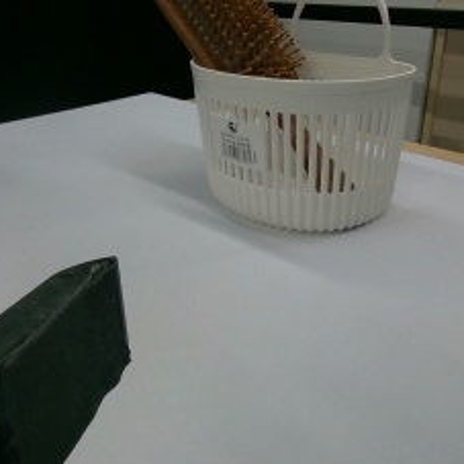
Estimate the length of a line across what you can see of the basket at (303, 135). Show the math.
Physical size ≈ 14.5 cm
Edge pixels: (207, 167), (409, 99)
Size in pixels = √((409 - 207)² + (167 - 99)²) = 213 px
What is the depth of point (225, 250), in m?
0.287
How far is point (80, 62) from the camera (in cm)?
125.1
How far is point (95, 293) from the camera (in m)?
0.078
